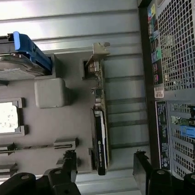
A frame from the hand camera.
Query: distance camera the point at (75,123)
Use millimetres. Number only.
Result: 317
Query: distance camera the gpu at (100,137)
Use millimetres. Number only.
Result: 242
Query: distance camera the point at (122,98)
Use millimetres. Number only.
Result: 325
